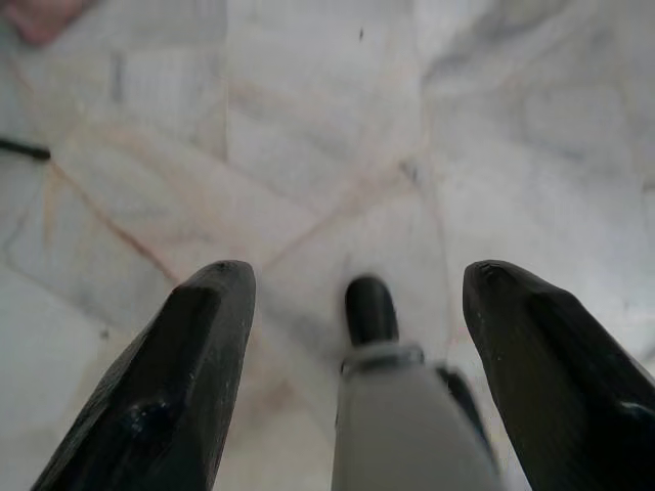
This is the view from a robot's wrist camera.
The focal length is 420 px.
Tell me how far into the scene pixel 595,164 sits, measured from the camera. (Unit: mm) 661 mm or so.
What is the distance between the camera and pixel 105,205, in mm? Maybe 683 mm.
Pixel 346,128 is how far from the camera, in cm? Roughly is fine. Maybe 68 cm.
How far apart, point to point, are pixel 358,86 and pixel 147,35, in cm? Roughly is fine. About 41 cm apart.
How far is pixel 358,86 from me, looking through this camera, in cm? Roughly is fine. The depth is 69 cm.
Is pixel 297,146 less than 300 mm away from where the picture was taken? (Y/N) N
